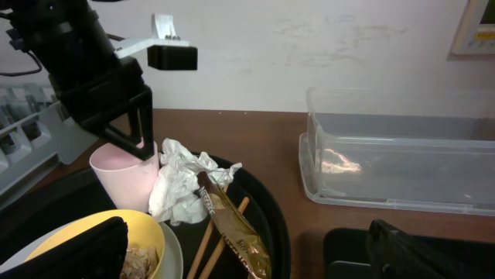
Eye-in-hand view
Find the gripper-frame vertical offset from the pointing axis to the bowl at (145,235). Use inches. Round it. Write numbers in words.
=> Down: five inches.
Whether the white napkin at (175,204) is to the gripper's right. Write 1 for yes and 0 for no.
=> 0
Give me the fingertip distance to the pink cup. Use inches. Round it. Write numbers in words.
=> Nine inches.
Left/right offset of the bowl with respect to the end effector in inches? Round it. Write numbers in words.
=> Left: four inches.
Project the fingertip-to-bowl vector onto the approach axis: how long is it in inches? Round it. Write numbers in words.
=> Five inches.
